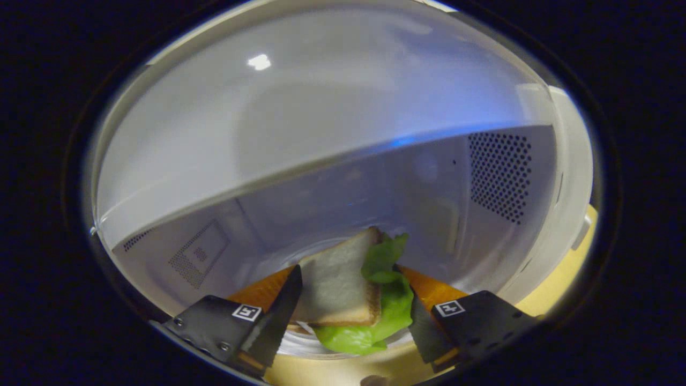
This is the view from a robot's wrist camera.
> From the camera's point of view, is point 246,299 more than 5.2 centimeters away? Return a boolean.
True
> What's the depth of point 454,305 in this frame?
5.8 centimeters
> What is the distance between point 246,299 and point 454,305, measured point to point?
11.7 centimeters
